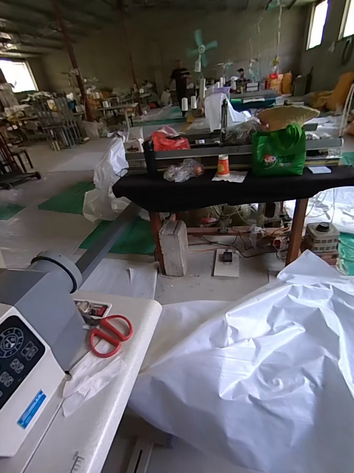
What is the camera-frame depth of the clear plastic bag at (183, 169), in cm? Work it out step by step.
Opposite edges: (163, 178), (201, 164)
Actual size across the line of sight ≈ 23.5 cm
Size in the image = √((201 − 163)² + (178 − 164)²) = 40 px
Focal length ≈ 230 px
Distance = focal length × actual size / size in the image = 230 × 23.5 / 40 = 135.1 cm
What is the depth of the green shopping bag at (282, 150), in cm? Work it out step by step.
Opposite edges: (252, 150), (305, 150)
Actual size across the line of sight ≈ 27.6 cm
Size in the image = 305 − 252 = 53 px
Distance = focal length × actual size / size in the image = 230 × 27.6 / 53 = 119.8 cm
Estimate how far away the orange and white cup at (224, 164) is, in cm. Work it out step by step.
Opposite edges: (223, 154), (223, 176)
Actual size across the line of sight ≈ 12.1 cm
Size in the image = 176 − 154 = 22 px
Distance = focal length × actual size / size in the image = 230 × 12.1 / 22 = 126.5 cm
